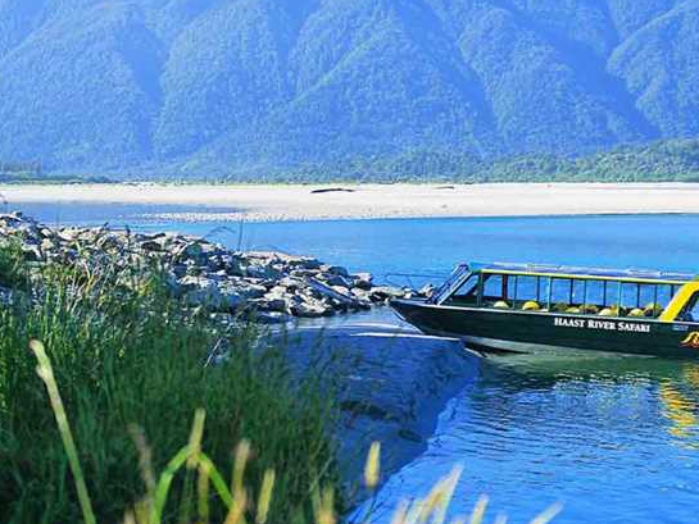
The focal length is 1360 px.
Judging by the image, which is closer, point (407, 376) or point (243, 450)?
point (243, 450)

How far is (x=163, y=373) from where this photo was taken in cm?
895

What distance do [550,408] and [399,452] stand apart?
18.6 feet

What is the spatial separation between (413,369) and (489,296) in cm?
822

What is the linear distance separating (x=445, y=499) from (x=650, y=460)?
12523 mm

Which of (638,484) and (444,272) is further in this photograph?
(444,272)

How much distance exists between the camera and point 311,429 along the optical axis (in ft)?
30.9

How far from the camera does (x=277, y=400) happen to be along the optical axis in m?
9.11

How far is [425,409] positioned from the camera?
1901 centimetres

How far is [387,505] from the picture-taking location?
12.6 m

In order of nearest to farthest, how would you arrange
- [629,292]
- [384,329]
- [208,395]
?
[208,395]
[384,329]
[629,292]

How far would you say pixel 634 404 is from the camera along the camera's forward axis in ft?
69.4

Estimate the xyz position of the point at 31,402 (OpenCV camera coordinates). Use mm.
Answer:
(-2085, 925, 8932)

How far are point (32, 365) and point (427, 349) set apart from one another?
14.7m

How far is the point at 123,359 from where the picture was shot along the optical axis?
9.30 meters

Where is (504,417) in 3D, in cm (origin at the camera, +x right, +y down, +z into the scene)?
(221, 221, 1954)

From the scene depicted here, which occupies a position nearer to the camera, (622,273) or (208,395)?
(208,395)

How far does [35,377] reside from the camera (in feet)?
29.6

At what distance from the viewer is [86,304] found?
32.9ft

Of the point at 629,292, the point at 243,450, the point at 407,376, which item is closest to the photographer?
the point at 243,450

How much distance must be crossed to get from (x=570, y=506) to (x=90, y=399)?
6.35m

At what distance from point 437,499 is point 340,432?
10.2m

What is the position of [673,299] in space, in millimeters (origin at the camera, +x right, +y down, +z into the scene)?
(6393, 732, 27002)
